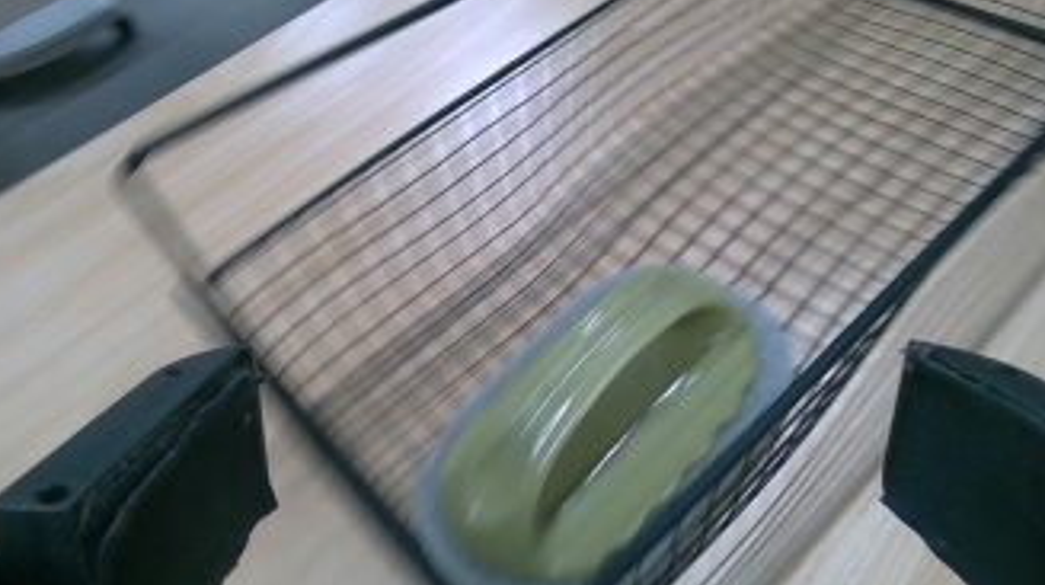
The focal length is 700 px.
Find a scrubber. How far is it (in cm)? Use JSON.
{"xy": [650, 372], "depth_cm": 20.3}
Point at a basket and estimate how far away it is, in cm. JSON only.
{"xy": [768, 129], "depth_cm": 31.4}
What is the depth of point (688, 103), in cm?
33.1
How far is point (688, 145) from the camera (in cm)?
31.6
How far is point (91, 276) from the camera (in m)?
0.33
